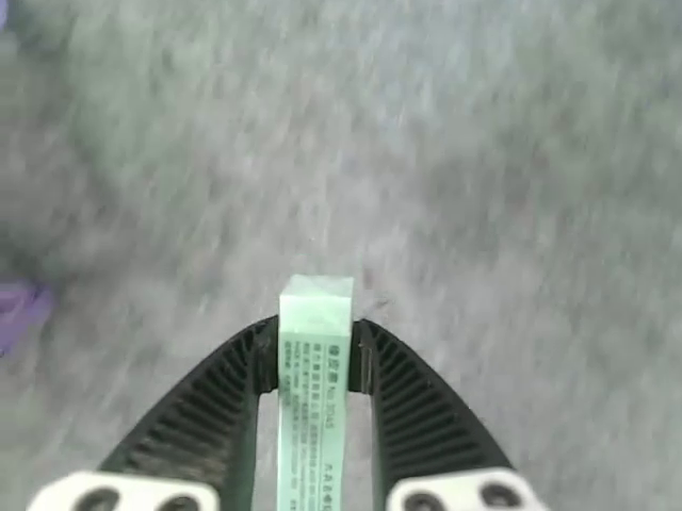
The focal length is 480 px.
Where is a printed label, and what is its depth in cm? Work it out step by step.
Location: (311, 427)
Endpoints: (278, 392), (346, 394)
Apparent size = √((346 - 278)² + (394 - 392)²) = 68 px
Physical size ≈ 1.8 cm
Depth = focal length · physical size / apparent size = 480 · 1.8 / 68 = 12.7 cm
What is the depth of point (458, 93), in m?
0.18
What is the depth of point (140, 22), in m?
0.17
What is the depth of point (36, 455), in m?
0.22
